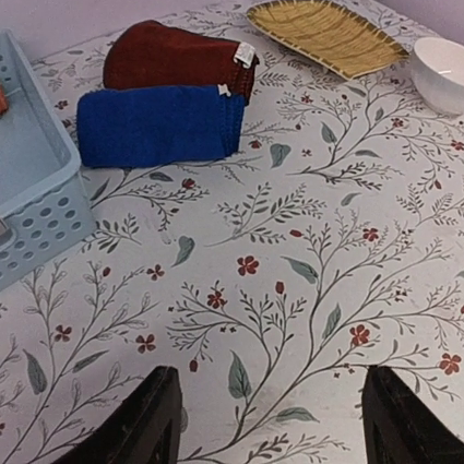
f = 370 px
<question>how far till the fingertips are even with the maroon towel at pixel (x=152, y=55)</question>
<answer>~30.6 cm</answer>
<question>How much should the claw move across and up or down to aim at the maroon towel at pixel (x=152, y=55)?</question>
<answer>left: 12.1 cm; up: 6.8 cm</answer>
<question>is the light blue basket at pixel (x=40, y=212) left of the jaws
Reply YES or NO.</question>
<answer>YES</answer>
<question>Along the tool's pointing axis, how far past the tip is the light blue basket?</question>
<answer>~12.3 cm</answer>
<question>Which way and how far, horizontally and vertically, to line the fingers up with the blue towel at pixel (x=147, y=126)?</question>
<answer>left: 10.3 cm; up: 1.4 cm</answer>
